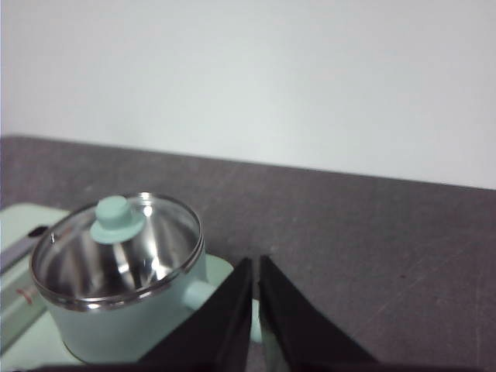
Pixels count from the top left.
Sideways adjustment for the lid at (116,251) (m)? Left: 0.145 m
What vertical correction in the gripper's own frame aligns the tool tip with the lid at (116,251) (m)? Down: 0.127 m
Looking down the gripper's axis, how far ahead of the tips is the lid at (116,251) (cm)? Around 21.5 cm
